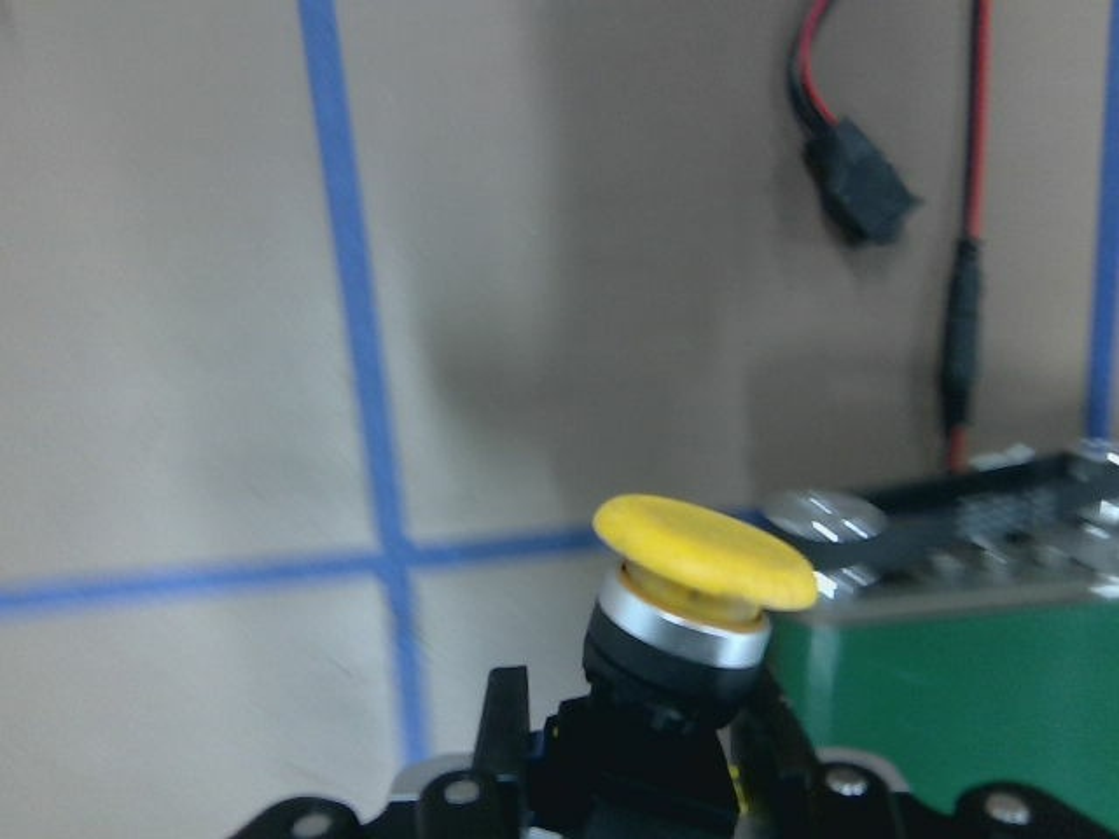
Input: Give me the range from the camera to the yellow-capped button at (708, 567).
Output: Depth: 0.134 m.
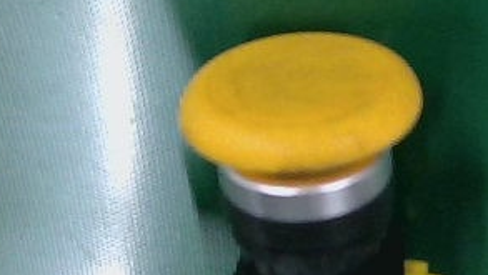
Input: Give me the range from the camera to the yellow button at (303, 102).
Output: Depth: 0.125 m.
